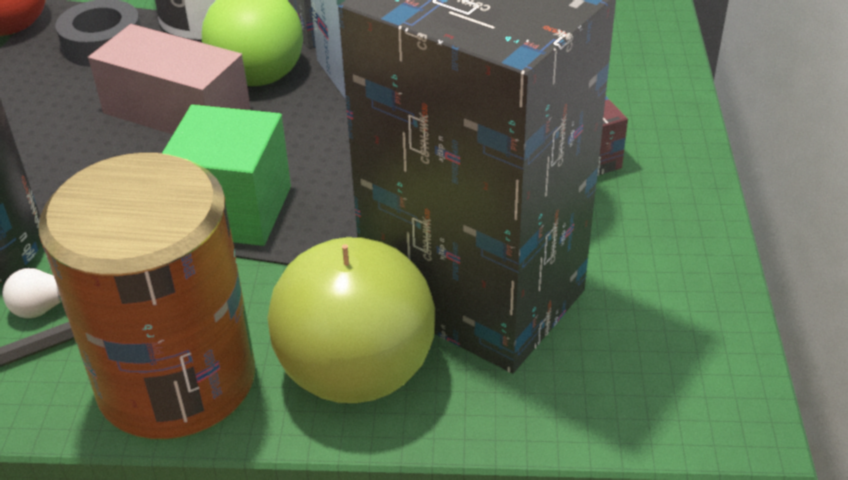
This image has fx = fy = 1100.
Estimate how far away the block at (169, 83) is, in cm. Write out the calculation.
Actual size ≈ 9.6 cm
Opposite edges: (90, 62), (249, 105)
Size in the image = √((249 − 90)² + (105 − 62)²) = 165 px
Distance from the camera = focal length × actual size / size in the image = 1100 × 9.6 / 165 = 64.0 cm
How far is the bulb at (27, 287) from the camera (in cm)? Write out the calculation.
Actual size ≈ 2.3 cm
Opposite edges: (20, 271), (41, 314)
Size in the image = √((41 − 20)² + (314 − 271)²) = 48 px
Distance from the camera = focal length × actual size / size in the image = 1100 × 2.3 / 48 = 52.7 cm
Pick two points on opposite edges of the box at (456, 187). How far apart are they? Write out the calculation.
Actual size ≈ 11.1 cm
Opposite edges: (353, 187), (595, 187)
Size in the image = 595 − 353 = 242 px
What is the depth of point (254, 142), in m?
0.566
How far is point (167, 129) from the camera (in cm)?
65.7
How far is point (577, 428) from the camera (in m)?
0.492
